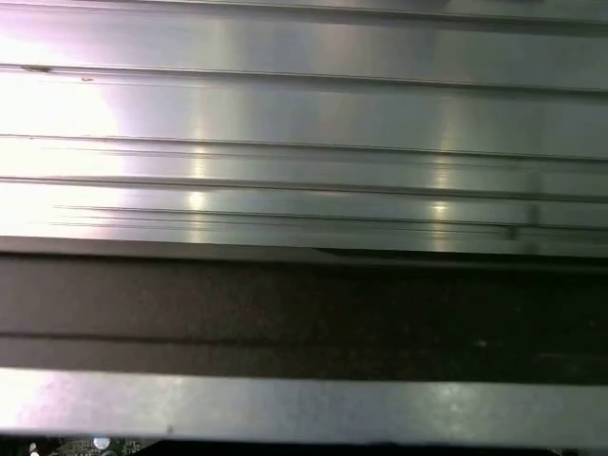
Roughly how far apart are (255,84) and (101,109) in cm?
8.9

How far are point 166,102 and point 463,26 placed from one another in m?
0.175

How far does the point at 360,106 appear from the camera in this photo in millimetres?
217

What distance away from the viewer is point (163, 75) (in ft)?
0.702

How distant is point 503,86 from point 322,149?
0.110 meters

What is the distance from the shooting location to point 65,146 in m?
0.216

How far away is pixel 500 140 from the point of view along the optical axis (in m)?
0.219

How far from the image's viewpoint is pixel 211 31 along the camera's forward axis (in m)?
0.214

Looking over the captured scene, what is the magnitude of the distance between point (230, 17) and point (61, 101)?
10.8 centimetres

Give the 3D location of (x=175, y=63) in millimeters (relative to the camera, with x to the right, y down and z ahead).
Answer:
(-74, -98, 214)

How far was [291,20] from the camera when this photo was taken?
21.4cm

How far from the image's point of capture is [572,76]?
8.44 inches

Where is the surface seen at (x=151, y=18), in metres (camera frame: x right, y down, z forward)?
(-0.087, -0.123, 0.213)

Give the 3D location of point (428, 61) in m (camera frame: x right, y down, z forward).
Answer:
(0.072, -0.099, 0.215)

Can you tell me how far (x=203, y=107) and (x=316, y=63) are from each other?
70mm

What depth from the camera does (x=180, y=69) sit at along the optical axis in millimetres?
214

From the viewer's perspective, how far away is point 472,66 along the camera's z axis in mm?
214

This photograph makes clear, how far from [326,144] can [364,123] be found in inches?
0.99
